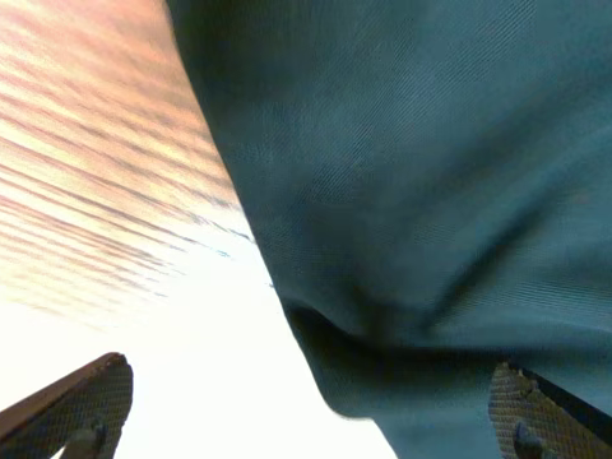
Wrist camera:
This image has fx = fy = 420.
<question>For this photo, is pixel (497, 160) or pixel (191, 353) closer to the camera?</question>
<answer>pixel (497, 160)</answer>
<question>Can you tell how far pixel (191, 185) is from the camera? [inches] Just the number.</question>
<answer>5.2</answer>
<question>i need the depth for pixel (415, 430)
[inches] Just the number.</question>
<answer>6.4</answer>
<question>Is pixel (98, 388) nearer the camera than pixel (399, 41), or is it the reverse?</question>
<answer>pixel (98, 388)</answer>
